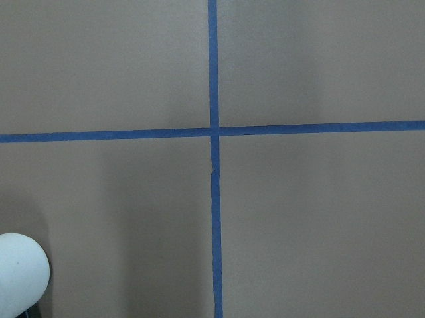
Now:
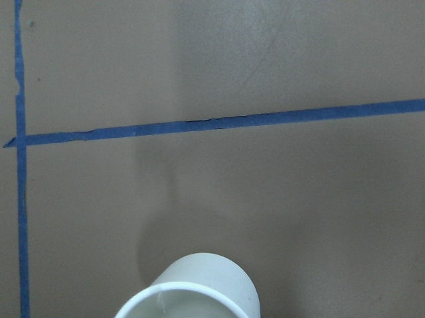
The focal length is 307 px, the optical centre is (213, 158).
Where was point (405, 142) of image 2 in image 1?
[159, 159]
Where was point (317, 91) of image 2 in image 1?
[103, 118]
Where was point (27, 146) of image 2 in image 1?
out of view
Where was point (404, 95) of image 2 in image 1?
[161, 125]
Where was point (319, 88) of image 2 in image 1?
[105, 116]
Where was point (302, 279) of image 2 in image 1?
[85, 254]
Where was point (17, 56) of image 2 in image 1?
out of view
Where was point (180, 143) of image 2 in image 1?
[6, 151]
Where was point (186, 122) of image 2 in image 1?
[10, 135]
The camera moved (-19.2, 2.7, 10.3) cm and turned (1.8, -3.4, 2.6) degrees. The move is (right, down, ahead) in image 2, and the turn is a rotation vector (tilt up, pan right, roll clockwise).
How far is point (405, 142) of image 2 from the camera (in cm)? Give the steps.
In image 1: (159, 159)
Lens distortion: small
Corrected for the turn = (159, 159) rotated by (-1.8, 3.4, -2.6) degrees = (178, 171)
Parallax in x = 178 - 405 = -227 px
Pixels from centre = 178 - 213 = -35 px
Depth = (focal length * move right - pixels from centre * move ahead) / parallax = (307 * (-19.2) - (-35) * 10.3) / (-227) = (-5894.4 - (-360.5)) / (-227) = -5533.9 / (-227) = 24.4 cm
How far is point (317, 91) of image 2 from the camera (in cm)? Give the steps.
In image 1: (103, 118)
Lens distortion: small
Corrected for the turn = (103, 118) rotated by (-1.8, 3.4, -2.6) degrees = (122, 133)
Parallax in x = 122 - 317 = -195 px
Pixels from centre = 122 - 213 = -91 px
Depth = (focal length * move right - pixels from centre * move ahead) / parallax = (307 * (-19.2) - (-91) * 10.3) / (-195) = (-5894.4 - (-937.3)) / (-195) = -4957.1 / (-195) = 25.4 cm
